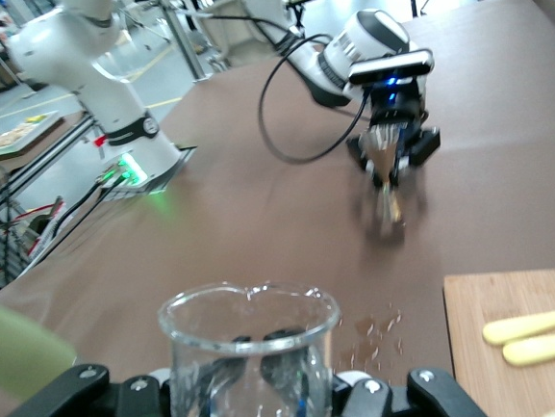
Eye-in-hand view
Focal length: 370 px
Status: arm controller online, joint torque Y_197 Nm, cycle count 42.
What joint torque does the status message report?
Y_197 Nm

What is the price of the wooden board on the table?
The price of the wooden board cannot be determined from the photo.

What is the distance between the jigger located at column 386, row 156 and the spot at pixel column 144, row 321, measured point to point? Give it in inches.
17.4 inches

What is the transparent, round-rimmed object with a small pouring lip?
A glass beaker

What's the camera's distance to the jigger located at column 386, row 156? Give it in inches.
19.0 inches

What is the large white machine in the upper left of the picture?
A robot arm

